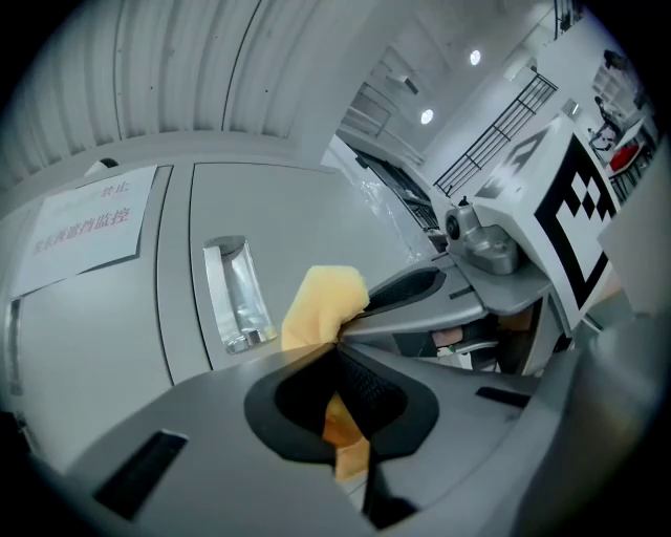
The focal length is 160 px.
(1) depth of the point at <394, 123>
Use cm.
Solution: Looks like 340.6 centimeters.
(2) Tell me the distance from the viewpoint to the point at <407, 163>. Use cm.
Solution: The depth is 463.3 centimeters.
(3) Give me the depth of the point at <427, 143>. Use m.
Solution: Somewhere near 4.425 meters.
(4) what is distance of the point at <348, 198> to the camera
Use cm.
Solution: Roughly 27.9 centimeters.
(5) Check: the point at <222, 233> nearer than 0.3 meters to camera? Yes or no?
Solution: Yes.
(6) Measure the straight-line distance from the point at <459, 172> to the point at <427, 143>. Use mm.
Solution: Approximately 1577 millimeters.
